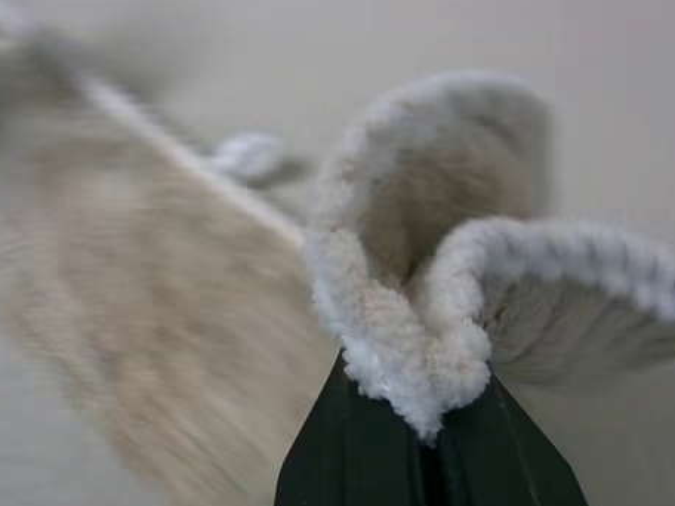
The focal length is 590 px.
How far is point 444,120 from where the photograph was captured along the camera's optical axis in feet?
0.302

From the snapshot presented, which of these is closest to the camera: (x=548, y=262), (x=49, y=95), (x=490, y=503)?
(x=490, y=503)

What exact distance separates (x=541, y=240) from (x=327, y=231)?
0.030 m

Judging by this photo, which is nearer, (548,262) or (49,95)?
(548,262)

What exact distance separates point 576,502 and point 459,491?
0.012 meters

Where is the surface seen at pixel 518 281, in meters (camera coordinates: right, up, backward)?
(0.026, -0.004, -0.082)

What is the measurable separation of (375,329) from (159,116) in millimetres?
223

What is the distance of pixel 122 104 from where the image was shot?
26.5cm

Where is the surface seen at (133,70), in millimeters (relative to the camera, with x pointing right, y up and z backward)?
(-99, 89, -287)

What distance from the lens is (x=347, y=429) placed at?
2.53 inches

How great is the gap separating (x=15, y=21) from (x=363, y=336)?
322 millimetres

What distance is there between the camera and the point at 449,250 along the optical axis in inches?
2.99

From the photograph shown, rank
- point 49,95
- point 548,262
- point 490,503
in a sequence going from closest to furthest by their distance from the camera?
1. point 490,503
2. point 548,262
3. point 49,95

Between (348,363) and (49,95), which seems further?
(49,95)

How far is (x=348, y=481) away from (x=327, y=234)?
0.031 metres

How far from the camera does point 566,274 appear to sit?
8.3cm

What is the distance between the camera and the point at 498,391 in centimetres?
6.8

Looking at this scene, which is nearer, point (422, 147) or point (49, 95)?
point (422, 147)

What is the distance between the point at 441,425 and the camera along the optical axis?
0.065 m

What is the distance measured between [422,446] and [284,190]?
0.174 m

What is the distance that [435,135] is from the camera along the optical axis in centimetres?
9.2

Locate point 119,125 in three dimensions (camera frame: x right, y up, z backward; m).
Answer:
(-0.096, 0.056, -0.258)

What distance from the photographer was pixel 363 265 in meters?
0.075
